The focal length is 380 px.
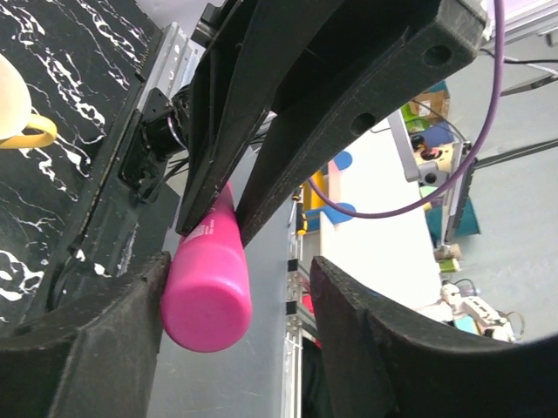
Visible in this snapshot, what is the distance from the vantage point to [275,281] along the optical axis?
83.0cm

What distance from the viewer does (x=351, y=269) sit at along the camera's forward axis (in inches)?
108.00

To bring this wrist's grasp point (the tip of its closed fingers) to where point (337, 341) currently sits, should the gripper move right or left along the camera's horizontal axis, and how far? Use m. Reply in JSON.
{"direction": "right", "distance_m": 0.032}

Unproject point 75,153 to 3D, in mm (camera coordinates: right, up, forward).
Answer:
(-251, 68, 442)

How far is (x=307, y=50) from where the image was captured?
0.152 meters

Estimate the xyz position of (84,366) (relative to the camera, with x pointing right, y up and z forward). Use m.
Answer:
(-0.035, -0.028, 0.064)

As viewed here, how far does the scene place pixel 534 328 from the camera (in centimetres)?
227.6

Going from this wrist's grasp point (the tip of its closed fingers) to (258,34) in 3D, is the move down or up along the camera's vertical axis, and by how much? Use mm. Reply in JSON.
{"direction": "up", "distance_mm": 76}

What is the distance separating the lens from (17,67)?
15.74 inches

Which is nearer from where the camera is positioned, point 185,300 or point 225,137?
point 185,300

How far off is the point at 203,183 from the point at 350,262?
2709 millimetres

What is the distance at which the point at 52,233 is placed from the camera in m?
0.389

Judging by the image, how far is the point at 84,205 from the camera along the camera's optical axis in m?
0.435

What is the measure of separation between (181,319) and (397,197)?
2.920m

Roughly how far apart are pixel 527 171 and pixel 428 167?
2.282 metres

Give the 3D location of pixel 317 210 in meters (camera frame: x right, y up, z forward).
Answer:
(0.291, -0.011, 2.947)

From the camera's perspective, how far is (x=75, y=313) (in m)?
0.079

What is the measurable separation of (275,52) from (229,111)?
2.5cm

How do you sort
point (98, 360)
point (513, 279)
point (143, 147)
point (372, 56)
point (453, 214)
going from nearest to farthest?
point (98, 360) → point (372, 56) → point (143, 147) → point (453, 214) → point (513, 279)

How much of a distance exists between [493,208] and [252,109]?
2.914 metres

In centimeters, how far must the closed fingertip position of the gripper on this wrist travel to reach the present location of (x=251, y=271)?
61.4

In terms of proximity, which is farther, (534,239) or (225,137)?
(534,239)

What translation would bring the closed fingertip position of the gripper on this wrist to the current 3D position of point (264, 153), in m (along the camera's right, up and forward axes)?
(0.009, 0.046, 0.035)

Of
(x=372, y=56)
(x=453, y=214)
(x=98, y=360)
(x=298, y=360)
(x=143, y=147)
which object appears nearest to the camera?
(x=98, y=360)

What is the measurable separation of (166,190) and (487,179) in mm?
2740

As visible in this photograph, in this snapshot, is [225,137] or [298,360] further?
[298,360]

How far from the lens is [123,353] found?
85 mm
